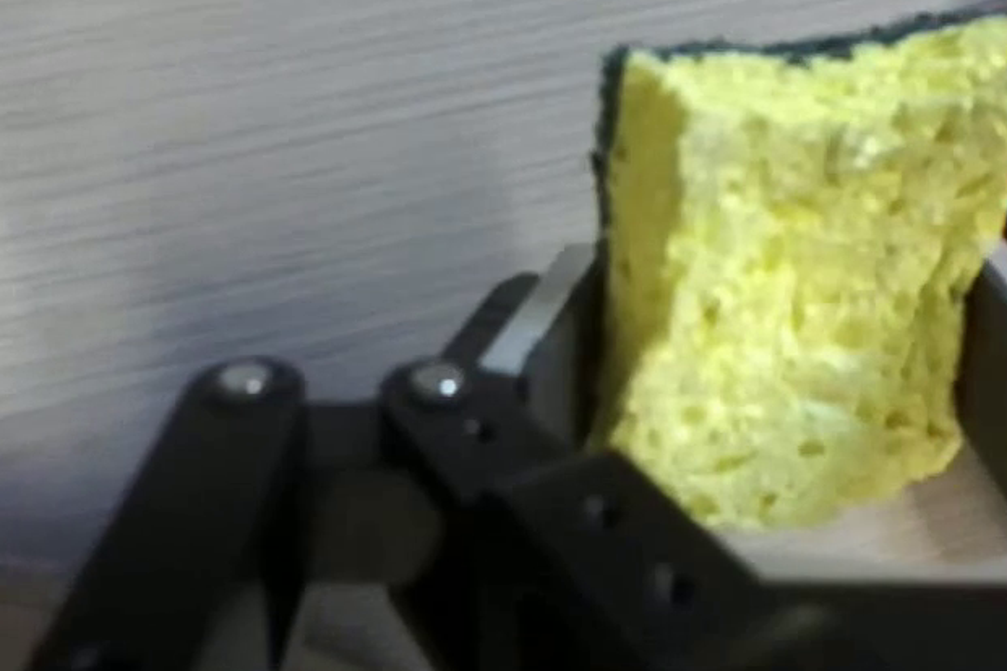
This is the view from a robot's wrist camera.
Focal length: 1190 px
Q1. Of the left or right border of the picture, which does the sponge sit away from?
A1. left

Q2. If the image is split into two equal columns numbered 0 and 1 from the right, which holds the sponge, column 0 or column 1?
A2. column 0

